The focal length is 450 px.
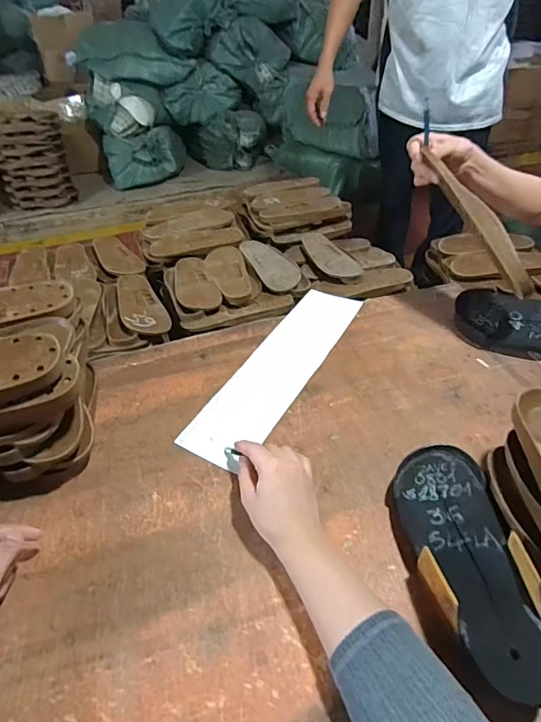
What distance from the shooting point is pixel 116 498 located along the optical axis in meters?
0.518

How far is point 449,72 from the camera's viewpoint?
116.2 centimetres

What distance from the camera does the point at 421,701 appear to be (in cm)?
30.9

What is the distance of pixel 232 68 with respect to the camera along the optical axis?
239.2 centimetres

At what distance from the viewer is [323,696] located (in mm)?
372

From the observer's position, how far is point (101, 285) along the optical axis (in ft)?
3.656

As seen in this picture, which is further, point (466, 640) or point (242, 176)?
point (242, 176)

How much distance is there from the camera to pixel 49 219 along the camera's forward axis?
7.816 ft

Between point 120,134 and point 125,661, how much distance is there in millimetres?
2624

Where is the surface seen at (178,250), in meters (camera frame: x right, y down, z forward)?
(-0.259, -0.309, 1.262)

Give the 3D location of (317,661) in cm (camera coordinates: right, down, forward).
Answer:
(4.1, 26.1, 39.1)

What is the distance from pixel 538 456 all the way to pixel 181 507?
14.61 inches

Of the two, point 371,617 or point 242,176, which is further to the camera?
point 242,176

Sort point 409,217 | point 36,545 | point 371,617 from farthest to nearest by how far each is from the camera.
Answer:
1. point 409,217
2. point 36,545
3. point 371,617

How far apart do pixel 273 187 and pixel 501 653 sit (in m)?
1.388

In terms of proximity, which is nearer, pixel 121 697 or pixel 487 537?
pixel 121 697

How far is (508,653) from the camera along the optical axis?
0.358 meters

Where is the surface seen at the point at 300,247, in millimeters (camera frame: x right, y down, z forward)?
(88, -329, 1307)

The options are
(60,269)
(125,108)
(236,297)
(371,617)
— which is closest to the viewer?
(371,617)

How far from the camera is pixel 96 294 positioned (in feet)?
3.447

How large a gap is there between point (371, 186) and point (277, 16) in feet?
4.067

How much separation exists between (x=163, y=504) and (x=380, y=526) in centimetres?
24.1

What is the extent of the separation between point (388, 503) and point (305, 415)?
0.514 ft
